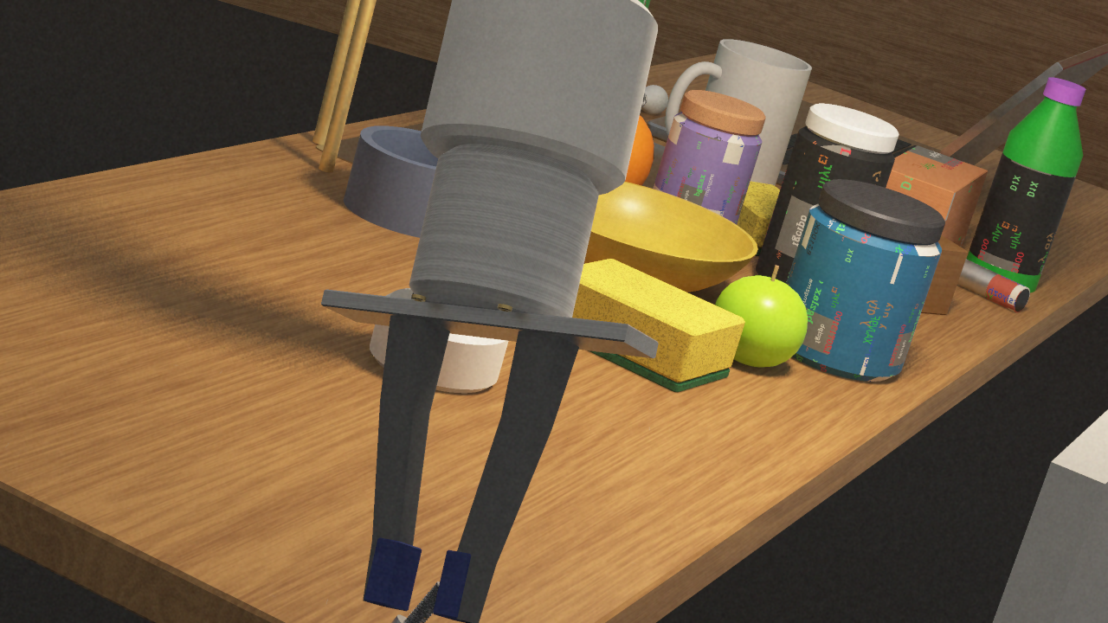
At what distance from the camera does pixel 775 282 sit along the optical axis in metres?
1.482

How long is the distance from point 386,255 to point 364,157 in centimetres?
9.1

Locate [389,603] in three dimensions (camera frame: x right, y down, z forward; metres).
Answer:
(-0.054, 0.097, 0.782)

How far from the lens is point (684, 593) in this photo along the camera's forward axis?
3.887 ft

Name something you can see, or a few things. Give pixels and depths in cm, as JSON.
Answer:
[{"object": "bolt", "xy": [421, 608], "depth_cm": 77.9}]

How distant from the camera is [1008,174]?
6.030ft

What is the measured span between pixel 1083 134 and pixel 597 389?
11.971 ft

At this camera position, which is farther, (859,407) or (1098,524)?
(859,407)

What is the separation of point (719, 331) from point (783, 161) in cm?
61.0

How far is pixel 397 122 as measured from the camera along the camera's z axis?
6.009 ft

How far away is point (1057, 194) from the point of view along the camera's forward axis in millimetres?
1833

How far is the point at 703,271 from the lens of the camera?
1541mm

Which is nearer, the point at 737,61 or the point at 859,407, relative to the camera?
the point at 859,407

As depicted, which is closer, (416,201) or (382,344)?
(382,344)

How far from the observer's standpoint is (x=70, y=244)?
4.477 feet

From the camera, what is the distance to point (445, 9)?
15.949 ft

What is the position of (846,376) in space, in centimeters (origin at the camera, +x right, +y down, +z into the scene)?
(18.8, 4.2, 152.3)

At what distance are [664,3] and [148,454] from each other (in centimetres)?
379.6
